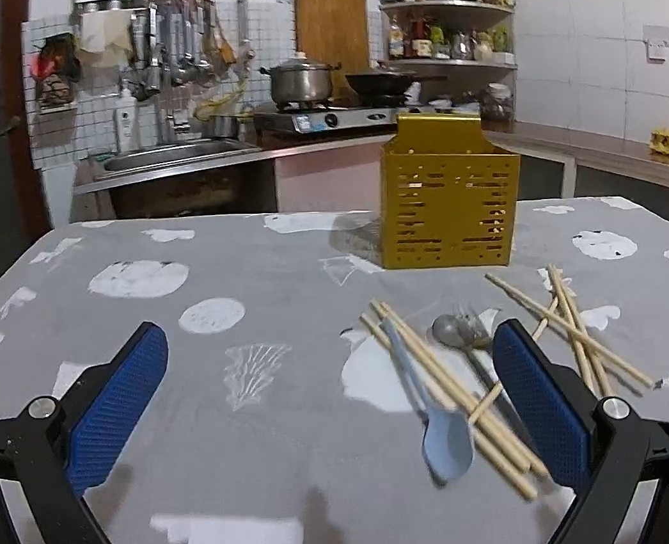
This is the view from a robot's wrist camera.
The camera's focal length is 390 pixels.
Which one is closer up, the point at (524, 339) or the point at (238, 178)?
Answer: the point at (524, 339)
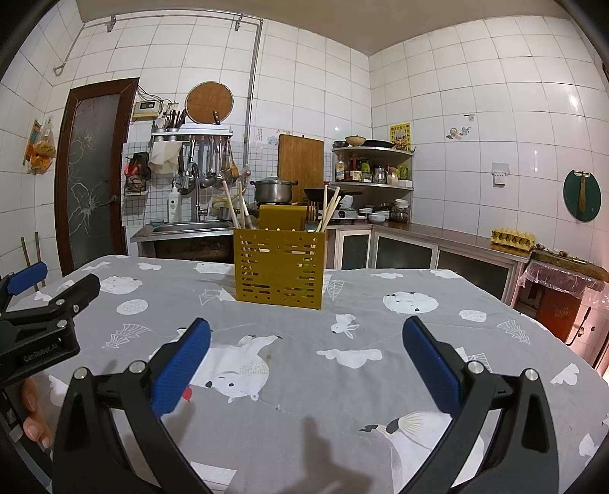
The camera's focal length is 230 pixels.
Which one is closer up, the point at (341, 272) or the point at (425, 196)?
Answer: the point at (341, 272)
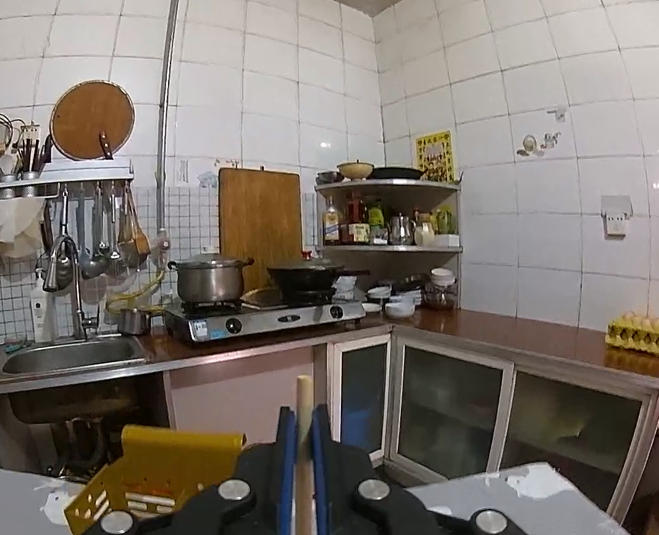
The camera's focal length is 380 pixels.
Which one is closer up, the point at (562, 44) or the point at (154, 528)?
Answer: the point at (154, 528)
